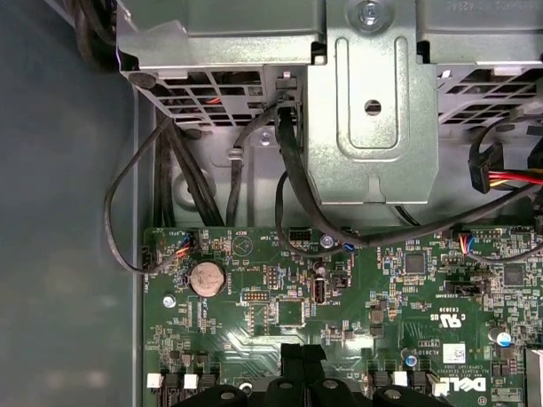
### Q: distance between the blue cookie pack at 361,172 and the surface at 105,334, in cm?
I can't find the blue cookie pack in this picture.

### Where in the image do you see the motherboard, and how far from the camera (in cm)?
374,293, 20.6 cm

